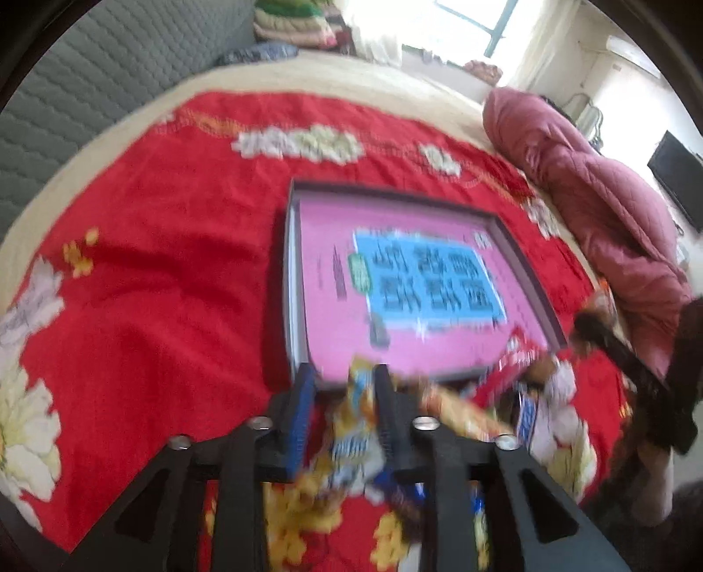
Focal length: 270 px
**The surface at (238, 233) is how far from the camera? No need to be exact.**
24 cm

**camera to the red floral bedspread seen at (145, 282) distance pls
No need to be exact.**
20 cm

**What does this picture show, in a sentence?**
It shows a gripper over a bed with a red floral cover, facing a shallow pink-lined box and some colourful packets.

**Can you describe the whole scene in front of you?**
I'm looking down at a bed with a red floral cover, where a shallow grey-rimmed box with a pink inside sits near several colourful packets. A rolled pink quilt lies to the right, folded fabrics are stacked at the far end, and there is a bright window beyond. Dark gripper fingers reach in from the bottom, and another dark device is at the right edge.

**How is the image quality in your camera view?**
The picture is rather soft and blurry, and the window at the top is overexposed.

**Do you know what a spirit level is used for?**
It is used to check whether a surface is perfectly horizontal or vertical.

**Which sits closer to the camera, the surface at (251, 152) or the surface at (287, 284), in this frame?**
the surface at (287, 284)

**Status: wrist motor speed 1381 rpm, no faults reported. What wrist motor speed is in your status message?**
1381 rpm

